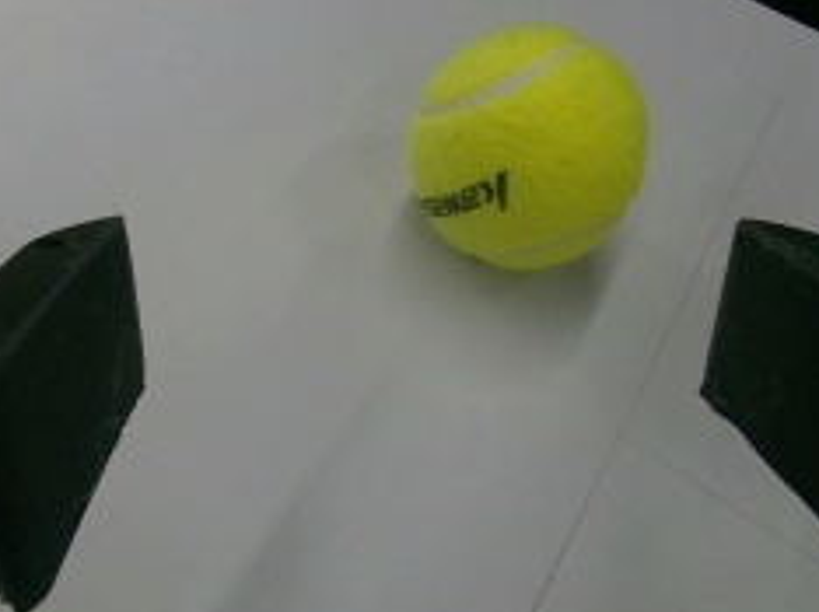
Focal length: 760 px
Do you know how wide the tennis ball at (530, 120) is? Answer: Best guess: 6.2 cm.
